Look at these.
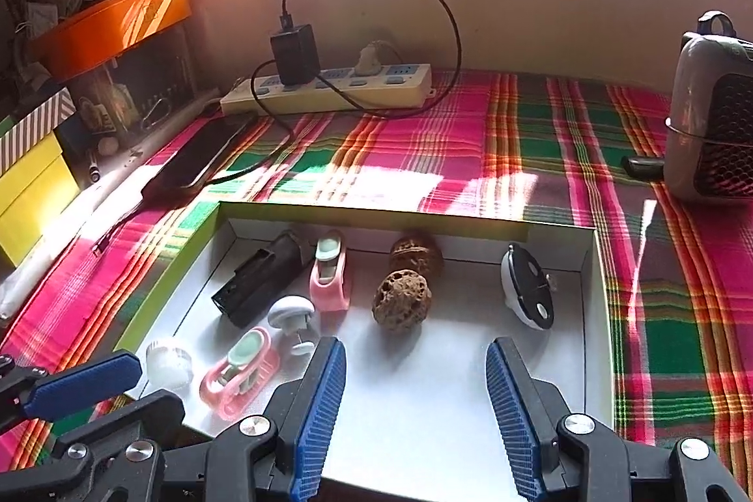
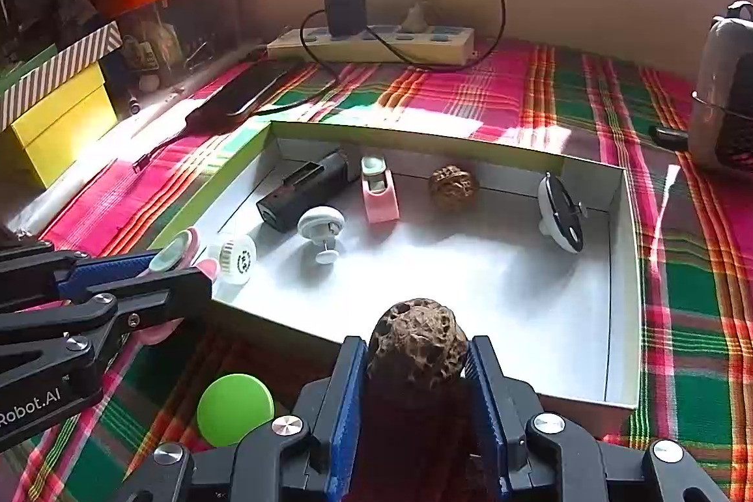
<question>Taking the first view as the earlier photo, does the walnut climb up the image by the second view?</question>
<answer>Yes.</answer>
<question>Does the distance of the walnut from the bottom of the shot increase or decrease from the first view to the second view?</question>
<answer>Increase.</answer>
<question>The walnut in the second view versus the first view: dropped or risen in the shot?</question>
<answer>Risen.</answer>
